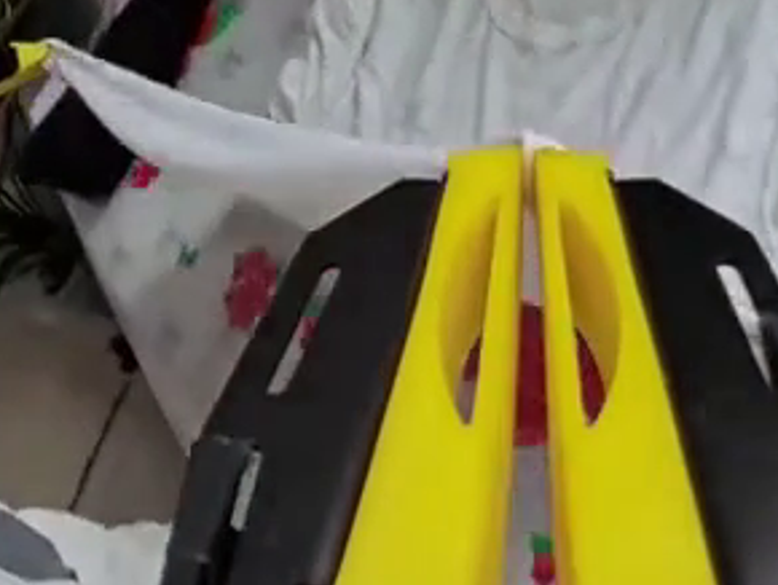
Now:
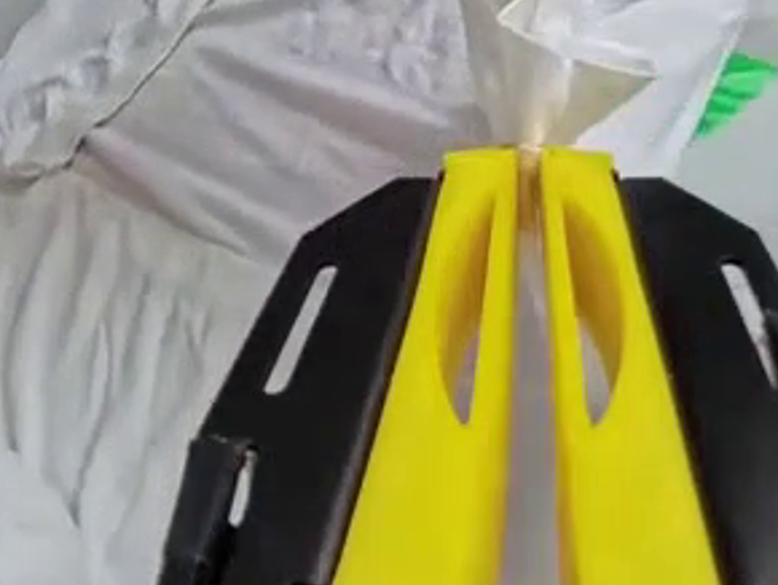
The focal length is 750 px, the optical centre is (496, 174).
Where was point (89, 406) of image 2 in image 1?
hidden
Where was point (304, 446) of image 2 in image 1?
on the gripper
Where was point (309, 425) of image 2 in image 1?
on the gripper
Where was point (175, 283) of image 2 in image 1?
hidden
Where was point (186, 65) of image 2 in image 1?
hidden
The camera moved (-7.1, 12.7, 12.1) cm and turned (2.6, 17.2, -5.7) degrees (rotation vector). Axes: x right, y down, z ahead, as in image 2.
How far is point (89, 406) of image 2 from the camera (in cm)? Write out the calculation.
In image 1: hidden, so can't triangulate
Depth by eye ≈ 31.6 cm
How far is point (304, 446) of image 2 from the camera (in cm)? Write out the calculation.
In image 1: it moves with the camera, so can't triangulate
Depth by eye ≈ 7.2 cm
